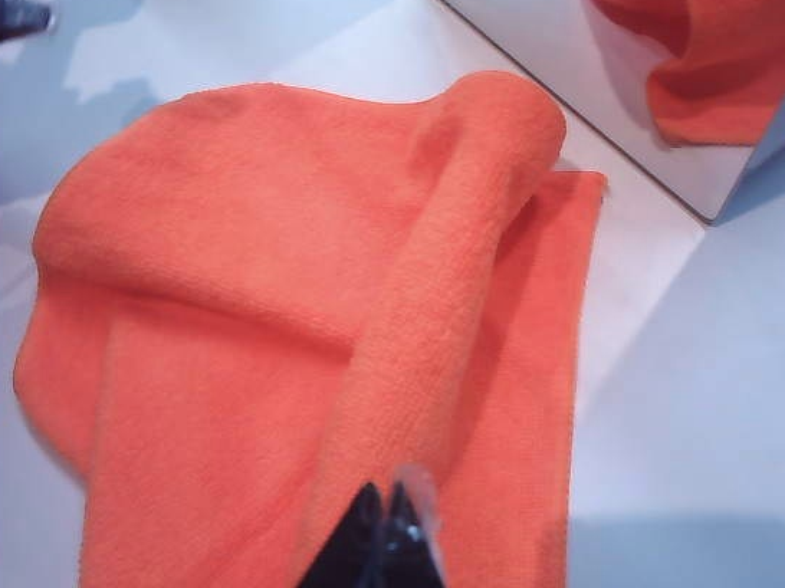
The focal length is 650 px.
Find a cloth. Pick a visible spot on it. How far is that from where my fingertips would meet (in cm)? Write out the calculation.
Where the fingertips would meet: at (387, 495), depth ~ 9.6 cm
Cloth: at (306, 292), depth ~ 25.1 cm
Ahead = object depth - fingertip depth = 25.1 - 9.6 = 15.5 cm
Right of the fingertips ~ -4.5 cm
Down from the fingertips ~ -1.7 cm
Straight-line distance = sqrt(ahead**2 + right**2 + down**2) = sqrt(15.5**2 + (-4.5)**2 + (-1.7)**2) = 16.2 cm
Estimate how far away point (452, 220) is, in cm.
21.1
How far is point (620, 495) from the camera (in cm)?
22.1
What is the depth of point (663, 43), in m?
0.216
